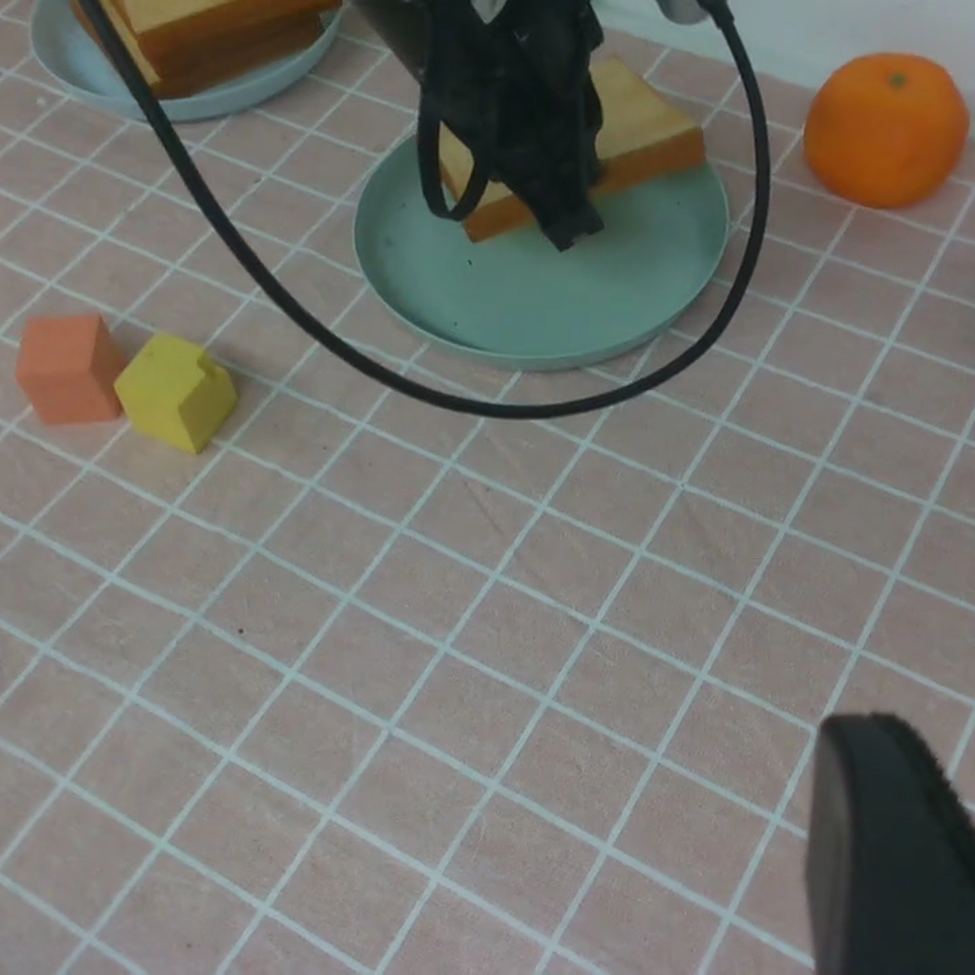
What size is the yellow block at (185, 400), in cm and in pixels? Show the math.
True span ≈ 4.8 cm
Opposite edges: (133, 360), (220, 427)
Span in the image = √((220 − 133)² + (427 − 360)²) = 110 px
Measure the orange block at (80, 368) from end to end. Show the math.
True span ≈ 4.8 cm
Opposite edges: (16, 373), (125, 366)
Span in the image = √((125 − 16)² + (373 − 366)²) = 109 px
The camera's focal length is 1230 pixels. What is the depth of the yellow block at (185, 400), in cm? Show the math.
Distance from the camera = focal length × true span / span in the image = 1230 × 4.8 / 110 = 53.7 cm
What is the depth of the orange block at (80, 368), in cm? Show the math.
Distance from the camera = focal length × true span / span in the image = 1230 × 4.8 / 109 = 54.2 cm
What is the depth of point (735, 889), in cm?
43.6
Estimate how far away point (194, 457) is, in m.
0.566
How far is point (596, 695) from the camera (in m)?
0.483
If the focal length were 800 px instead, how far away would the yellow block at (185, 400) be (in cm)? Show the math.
Distance from the camera = focal length × true span / span in the image = 800 × 4.8 / 110 = 34.9 cm
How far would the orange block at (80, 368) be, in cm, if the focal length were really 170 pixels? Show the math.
Distance from the camera = focal length × true span / span in the image = 170 × 4.8 / 109 = 7.5 cm
